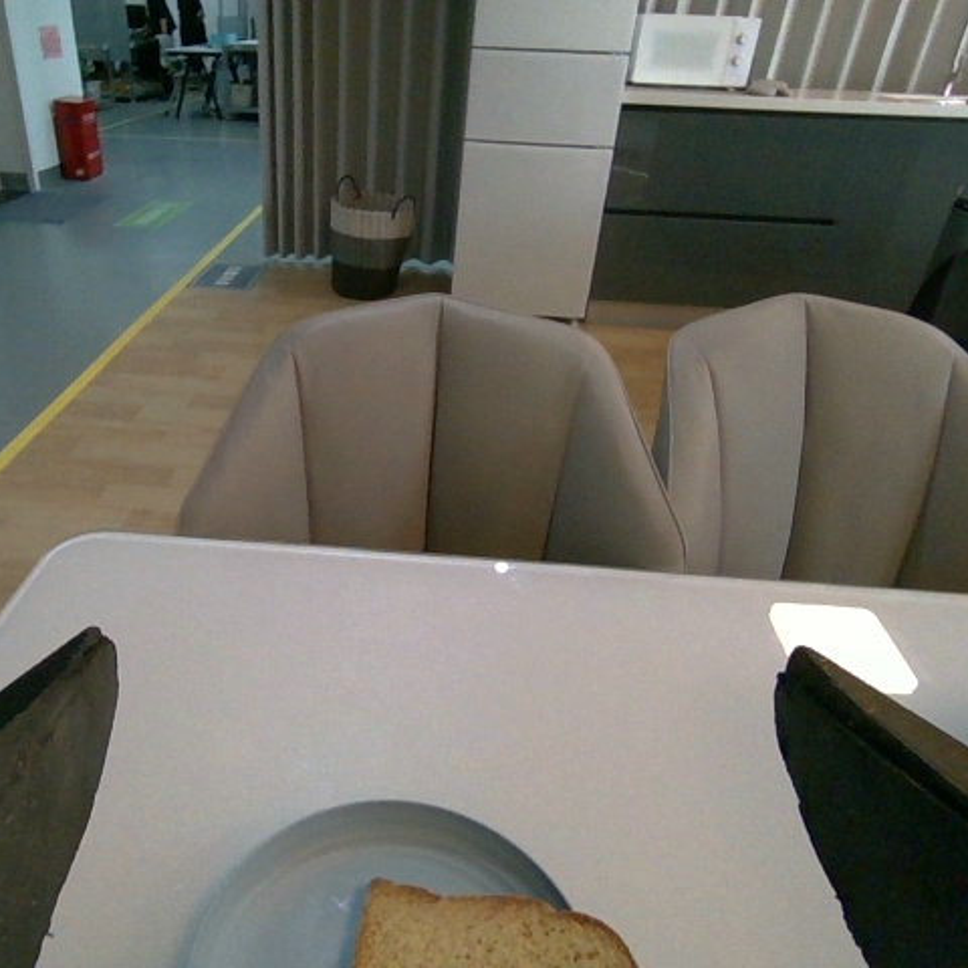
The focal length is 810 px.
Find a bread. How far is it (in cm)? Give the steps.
Location: (414, 928)
Endpoints: (361, 923), (603, 923)
Apparent size = 603 − 361 = 242 px
Physical size ≈ 11.7 cm
Distance from the camera = focal length × physical size ÷ apparent size = 810 × 11.7 ÷ 242 = 39.2 cm
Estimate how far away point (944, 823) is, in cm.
7.3
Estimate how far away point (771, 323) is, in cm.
85.0
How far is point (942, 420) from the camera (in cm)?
84.4
